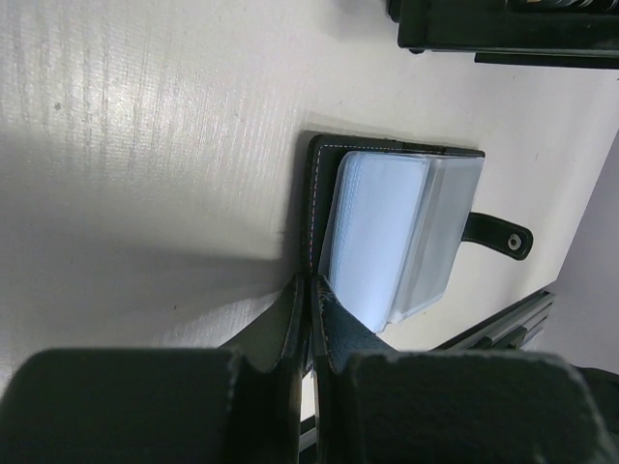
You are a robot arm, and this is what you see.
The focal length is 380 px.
**Question:** Does the point at (545, 151) sit beyond the 480 millimetres mark from the camera?
**Answer:** No.

**Question:** At what distance from the camera does the point at (83, 232) appear (mm)? Roughly is fine. Just the number.
**Answer:** 93

**Question:** Farther one, the point at (164, 231) or the point at (415, 388)?
**Answer:** point at (164, 231)

**Question:** I'm trying to tell which is farther from the camera, the point at (32, 52) or the point at (293, 129).
**Answer:** point at (293, 129)

**Question:** the depth at the point at (313, 308) (mm)? Roughly is fine. Just the number.
**Answer:** 107

